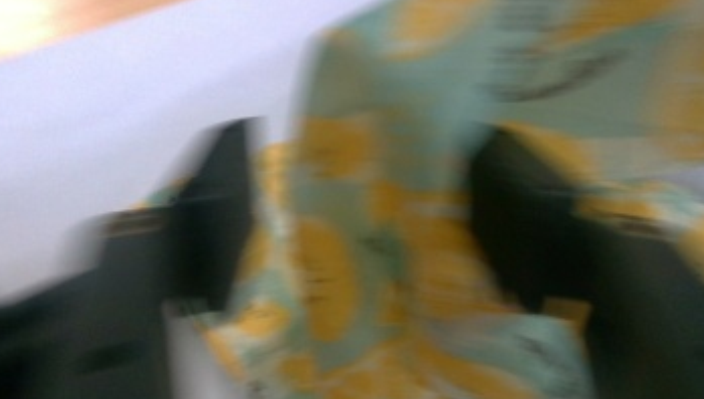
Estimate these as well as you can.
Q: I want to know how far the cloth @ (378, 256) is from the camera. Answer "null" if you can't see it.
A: It's 0.107 m away.
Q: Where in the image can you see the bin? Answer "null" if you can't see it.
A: null
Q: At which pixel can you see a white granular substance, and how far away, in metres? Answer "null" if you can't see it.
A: null
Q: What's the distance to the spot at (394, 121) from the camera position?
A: 0.092 m, roughly.
